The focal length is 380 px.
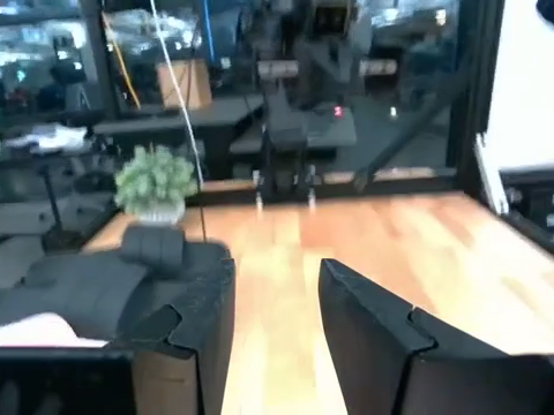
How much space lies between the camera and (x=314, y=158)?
1035 millimetres

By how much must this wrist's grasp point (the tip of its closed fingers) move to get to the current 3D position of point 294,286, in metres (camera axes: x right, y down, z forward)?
(0.022, 0.084, 0.384)

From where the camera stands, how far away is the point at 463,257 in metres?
0.540

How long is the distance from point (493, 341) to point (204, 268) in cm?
30.2

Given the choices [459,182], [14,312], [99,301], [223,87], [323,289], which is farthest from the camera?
[223,87]

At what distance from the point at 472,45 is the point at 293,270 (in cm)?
51.9

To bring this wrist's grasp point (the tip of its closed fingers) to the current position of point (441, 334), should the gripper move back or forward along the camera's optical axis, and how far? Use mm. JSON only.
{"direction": "back", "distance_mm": 44}

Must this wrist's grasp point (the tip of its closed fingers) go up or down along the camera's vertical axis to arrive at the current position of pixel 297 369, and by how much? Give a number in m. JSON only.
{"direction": "down", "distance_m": 0.134}

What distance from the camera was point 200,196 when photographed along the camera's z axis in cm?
82.2

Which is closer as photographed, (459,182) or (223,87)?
(459,182)

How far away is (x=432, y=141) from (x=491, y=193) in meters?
0.153

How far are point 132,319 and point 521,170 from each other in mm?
795

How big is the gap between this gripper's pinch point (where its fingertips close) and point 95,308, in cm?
25.9

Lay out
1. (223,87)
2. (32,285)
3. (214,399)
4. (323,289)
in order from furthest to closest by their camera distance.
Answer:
(223,87) → (32,285) → (323,289) → (214,399)

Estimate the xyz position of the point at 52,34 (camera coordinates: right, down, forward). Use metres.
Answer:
(-1.786, -1.383, 2.821)

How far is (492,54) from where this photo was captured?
2.260ft

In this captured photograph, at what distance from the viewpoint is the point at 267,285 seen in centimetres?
50.0

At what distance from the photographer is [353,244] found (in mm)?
597

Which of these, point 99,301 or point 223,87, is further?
point 223,87

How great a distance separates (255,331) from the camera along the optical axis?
0.411 m

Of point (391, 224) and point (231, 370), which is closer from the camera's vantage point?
point (231, 370)

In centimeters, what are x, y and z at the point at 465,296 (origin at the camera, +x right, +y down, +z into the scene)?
(21.9, 10.5, 45.3)

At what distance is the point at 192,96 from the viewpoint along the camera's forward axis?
131.0cm

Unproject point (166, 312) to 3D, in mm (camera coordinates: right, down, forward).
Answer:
(-21, 20, 69)

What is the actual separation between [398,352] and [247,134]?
43.23 inches

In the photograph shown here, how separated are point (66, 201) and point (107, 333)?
3297 mm

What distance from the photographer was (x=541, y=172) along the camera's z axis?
0.783m
